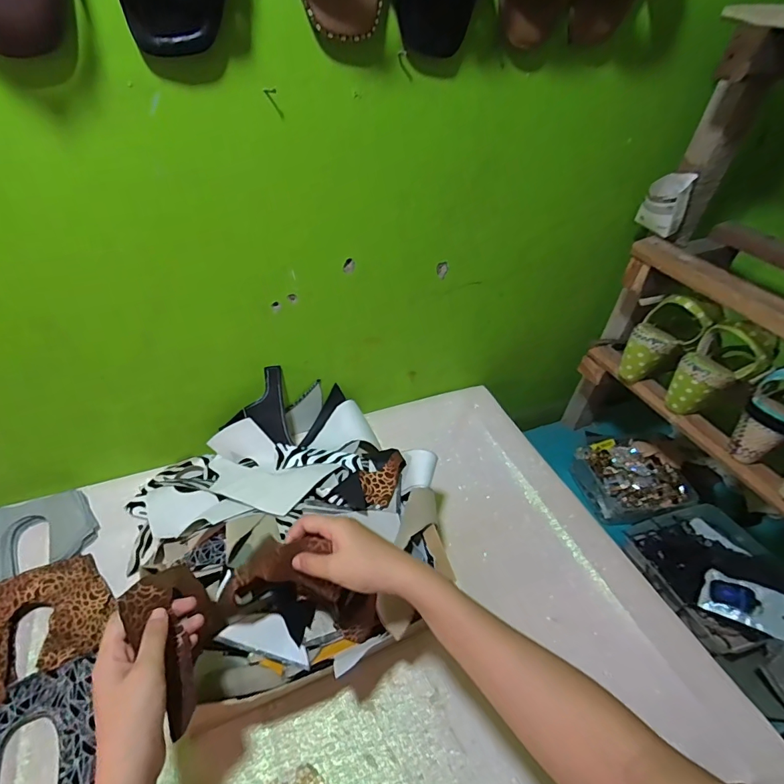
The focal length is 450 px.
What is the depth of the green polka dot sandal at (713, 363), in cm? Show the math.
Edge pixels: (666, 406), (775, 338)
True size: about 18.3 cm
Size in the image = sqrt((775 - 666)^2 + (406 - 338)^2) = 128 px
Distance = focal length * true size / size in the image = 450 * 18.3 / 128 = 64.3 cm
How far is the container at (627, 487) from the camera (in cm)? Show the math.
Edge pixels: (576, 481), (688, 481)
True size: about 20.9 cm
Size in the image = 688 - 576 = 112 px
Distance = focal length * true size / size in the image = 450 * 20.9 / 112 = 84.0 cm
